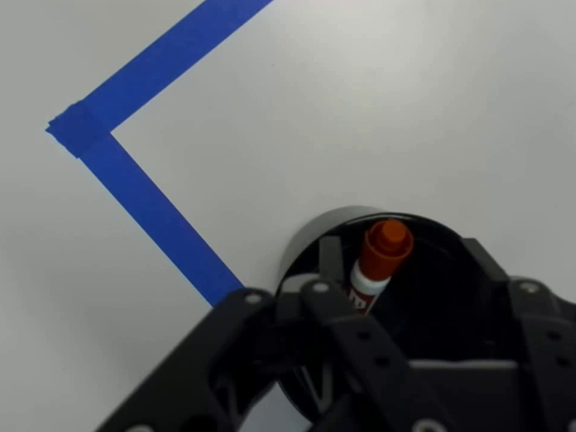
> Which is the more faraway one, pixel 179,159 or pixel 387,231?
pixel 179,159
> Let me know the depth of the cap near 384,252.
roughly 16.9 cm
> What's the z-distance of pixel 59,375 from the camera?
roughly 28.7 cm
